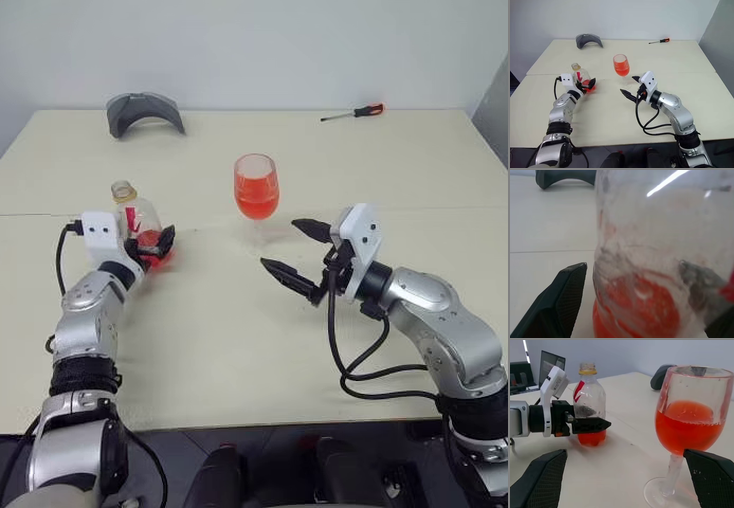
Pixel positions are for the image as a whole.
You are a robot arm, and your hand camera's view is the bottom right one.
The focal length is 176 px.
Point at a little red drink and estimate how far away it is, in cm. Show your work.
Location: (590, 438)
Edge pixels: (579, 441), (605, 437)
Size in pixels = sqrt((605 - 579)^2 + (441 - 437)^2) = 26 px
Physical size ≈ 5.6 cm
Depth = focal length * physical size / size in pixels = 176 * 5.6 / 26 = 37.9 cm
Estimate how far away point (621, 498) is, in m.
0.260
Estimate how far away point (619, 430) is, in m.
0.417
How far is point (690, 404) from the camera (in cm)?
16.2
